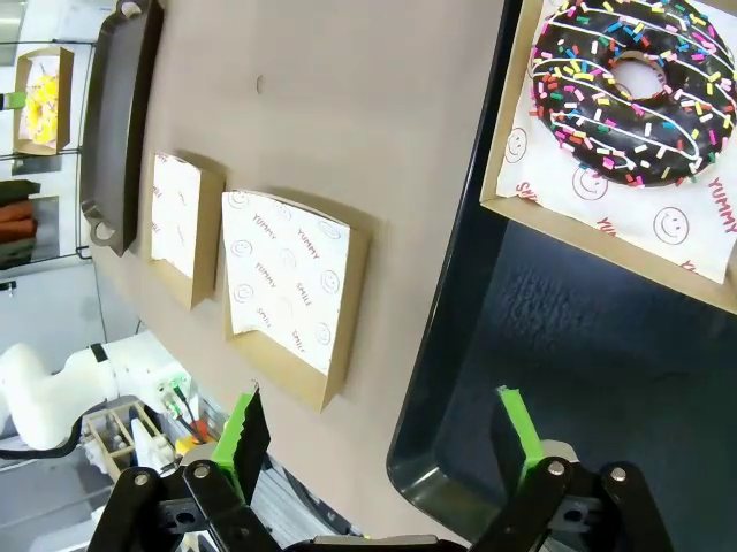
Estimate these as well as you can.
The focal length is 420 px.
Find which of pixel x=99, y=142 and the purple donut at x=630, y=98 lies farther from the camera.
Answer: Pixel x=99, y=142
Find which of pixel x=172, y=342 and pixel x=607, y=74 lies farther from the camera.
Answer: Pixel x=172, y=342
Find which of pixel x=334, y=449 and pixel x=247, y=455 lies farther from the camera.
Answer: Pixel x=334, y=449
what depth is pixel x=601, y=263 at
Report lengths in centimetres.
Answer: 18.5 cm
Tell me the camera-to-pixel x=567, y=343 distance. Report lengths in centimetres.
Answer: 20.3 cm
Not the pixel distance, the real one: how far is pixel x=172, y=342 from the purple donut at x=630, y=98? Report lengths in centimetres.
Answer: 55.5 cm
